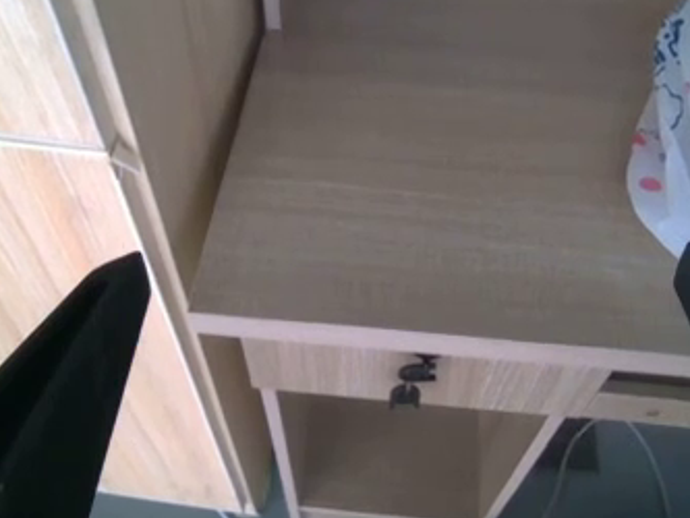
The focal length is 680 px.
distance from camera to pixel (597, 44) in inches? No need to be exact. Return JSON. Answer: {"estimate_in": 26}
distance from camera to pixel (233, 164) in inches? No need to be exact. Return JSON. Answer: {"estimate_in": 22}
distance from camera to pixel (231, 204) in inches? No need to be exact. Return JSON. Answer: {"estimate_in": 21}
distance from camera to pixel (214, 40) in inches? No need to be exact. Return JSON. Answer: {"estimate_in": 21}
distance from camera to pixel (575, 102) in inches? No need to be exact. Return JSON. Answer: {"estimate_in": 24}
distance from camera to pixel (610, 125) in inches? No need to be exact. Return JSON. Answer: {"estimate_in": 23}
What is the distance between pixel (575, 102) and pixel (214, 40), measured point to point in inches? No need to be exact. Return JSON. Answer: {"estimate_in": 12}
what is distance of pixel (630, 247) to the camera
[inches] No need to be exact. Return JSON. Answer: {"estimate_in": 20}
